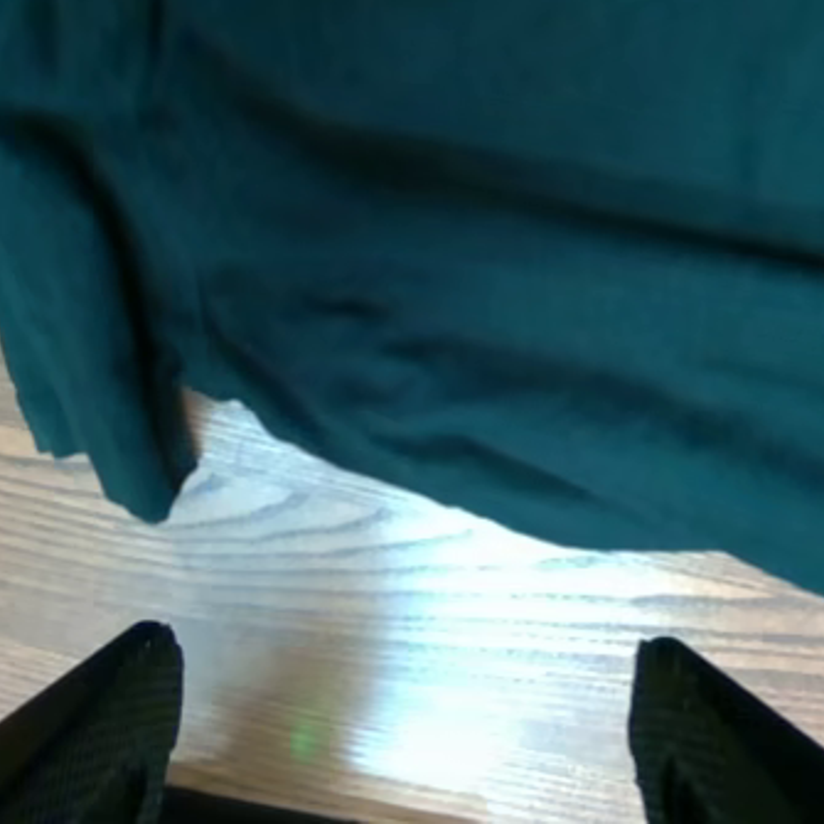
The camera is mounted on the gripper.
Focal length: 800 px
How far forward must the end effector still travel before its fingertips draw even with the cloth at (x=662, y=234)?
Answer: Around 15.3 cm.
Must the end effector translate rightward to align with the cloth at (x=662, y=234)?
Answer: Yes.
